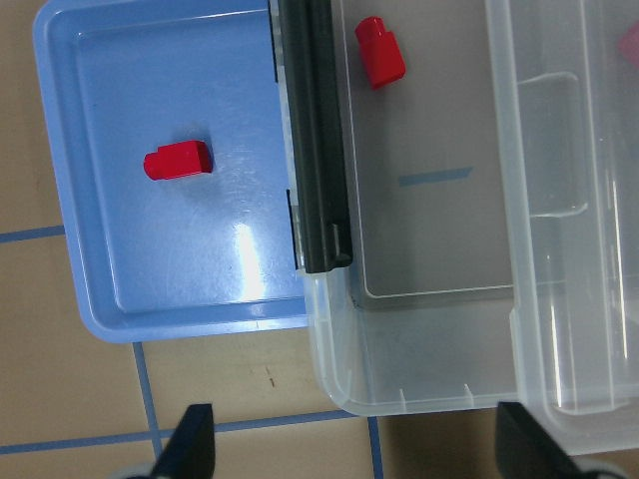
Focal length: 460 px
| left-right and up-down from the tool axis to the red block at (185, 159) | 14.2 centimetres left / 10.6 centimetres up |
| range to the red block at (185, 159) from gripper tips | 33.8 centimetres |
